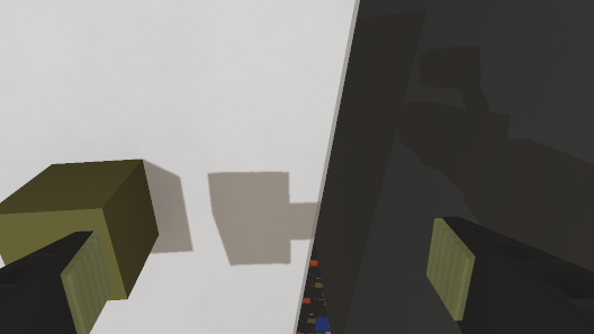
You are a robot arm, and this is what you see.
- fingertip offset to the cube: Left 54 millimeters, up 2 millimeters, forward 20 millimeters
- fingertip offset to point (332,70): Right 22 millimeters, up 37 millimeters, forward 50 millimeters
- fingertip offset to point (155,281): Left 50 millimeters, down 55 millimeters, forward 55 millimeters
